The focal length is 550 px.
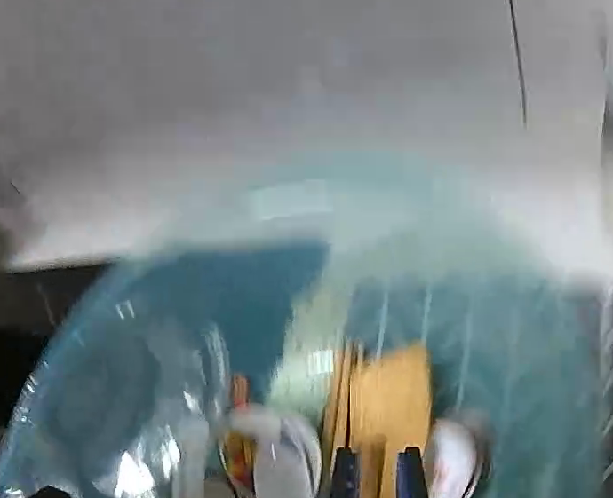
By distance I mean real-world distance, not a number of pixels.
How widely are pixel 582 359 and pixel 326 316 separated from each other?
0.545ft

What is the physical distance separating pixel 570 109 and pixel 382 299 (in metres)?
0.206

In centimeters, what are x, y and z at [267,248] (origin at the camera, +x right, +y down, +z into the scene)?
(-3.1, -0.1, 43.8)

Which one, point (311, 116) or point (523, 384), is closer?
point (523, 384)

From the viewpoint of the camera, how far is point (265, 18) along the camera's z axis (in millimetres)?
392

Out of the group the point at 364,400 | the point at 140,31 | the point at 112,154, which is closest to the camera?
the point at 364,400

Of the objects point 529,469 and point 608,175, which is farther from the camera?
point 608,175

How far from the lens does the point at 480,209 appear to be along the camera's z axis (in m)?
0.405

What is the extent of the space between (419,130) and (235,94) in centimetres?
15.7

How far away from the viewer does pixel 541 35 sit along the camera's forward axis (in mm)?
336

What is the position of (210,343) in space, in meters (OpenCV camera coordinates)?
(-0.069, 0.066, 0.380)

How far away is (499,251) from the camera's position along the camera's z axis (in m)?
0.369

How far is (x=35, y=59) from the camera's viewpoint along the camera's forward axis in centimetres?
47.1

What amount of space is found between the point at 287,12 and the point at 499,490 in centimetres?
35.2

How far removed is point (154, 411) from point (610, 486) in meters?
0.285

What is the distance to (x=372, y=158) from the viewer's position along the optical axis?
1.507 feet

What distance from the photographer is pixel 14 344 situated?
499 mm

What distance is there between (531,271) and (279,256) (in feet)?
0.627

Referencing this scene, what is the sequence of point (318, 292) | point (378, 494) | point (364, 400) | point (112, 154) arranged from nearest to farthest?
point (378, 494), point (364, 400), point (318, 292), point (112, 154)

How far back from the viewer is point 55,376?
25.1 cm

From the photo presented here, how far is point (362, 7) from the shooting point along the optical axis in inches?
14.40

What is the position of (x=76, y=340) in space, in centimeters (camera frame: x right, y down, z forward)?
(-12.1, 4.4, 26.4)

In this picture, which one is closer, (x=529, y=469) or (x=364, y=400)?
(x=529, y=469)
